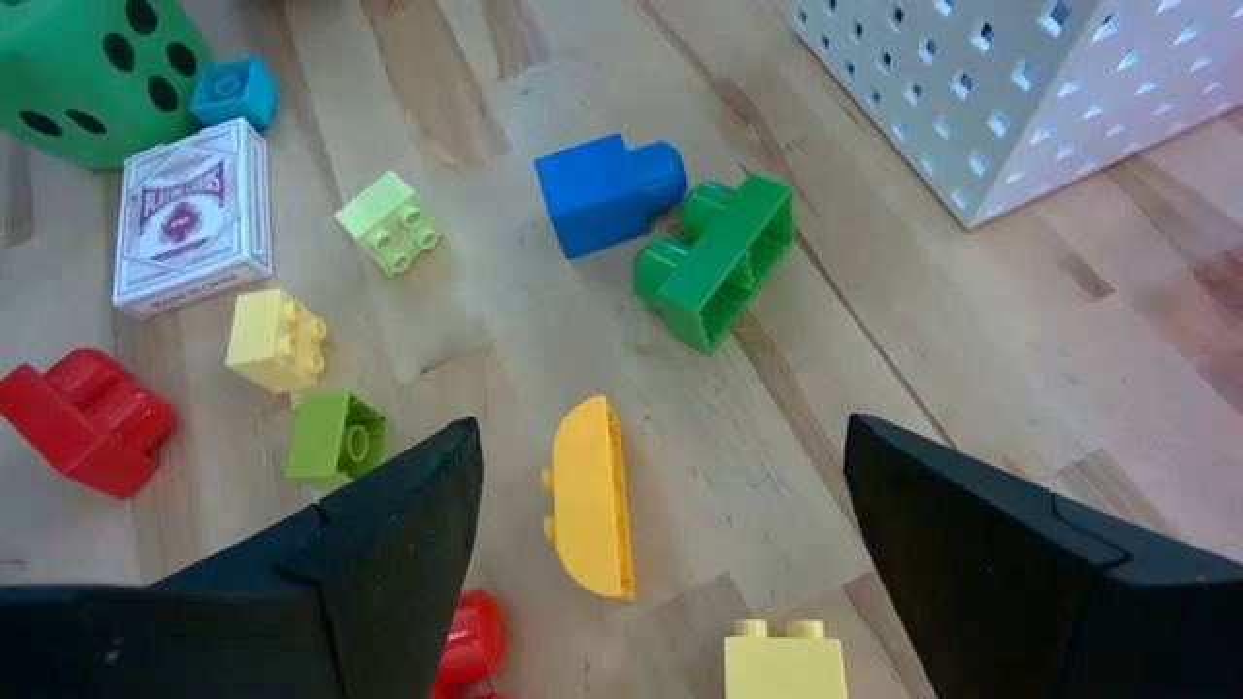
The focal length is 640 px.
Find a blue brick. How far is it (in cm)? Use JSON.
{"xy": [610, 185], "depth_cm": 25.1}
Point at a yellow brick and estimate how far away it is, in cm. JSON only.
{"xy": [278, 332], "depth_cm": 24.8}
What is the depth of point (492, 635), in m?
0.198
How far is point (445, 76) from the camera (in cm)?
33.9
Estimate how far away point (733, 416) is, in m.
0.236
